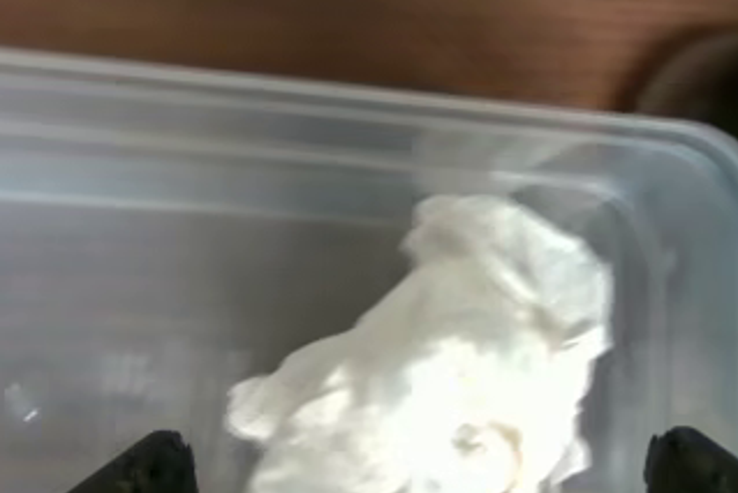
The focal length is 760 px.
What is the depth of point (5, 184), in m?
0.218
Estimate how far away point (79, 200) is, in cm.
22.0
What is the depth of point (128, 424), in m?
0.211
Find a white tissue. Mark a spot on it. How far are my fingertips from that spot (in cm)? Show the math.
Where the fingertips would meet: pixel (410, 469), depth ≈ 9.5 cm
White tissue: pixel (408, 420), depth ≈ 16.9 cm
Ahead = object depth - fingertip depth = 16.9 - 9.5 = 7.4 cm
Right of the fingertips ≈ -0.1 cm
Down from the fingertips ≈ 1.5 cm
Straight-line distance = √(ahead² + right² + down²) = √(7.4² + (-0.1)² + 1.5²) = 7.6 cm
